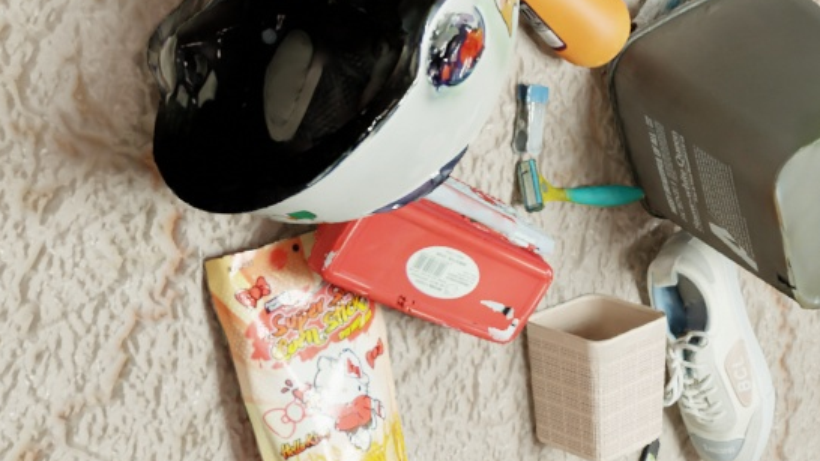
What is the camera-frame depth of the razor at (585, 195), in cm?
113.0
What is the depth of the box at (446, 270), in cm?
98.1
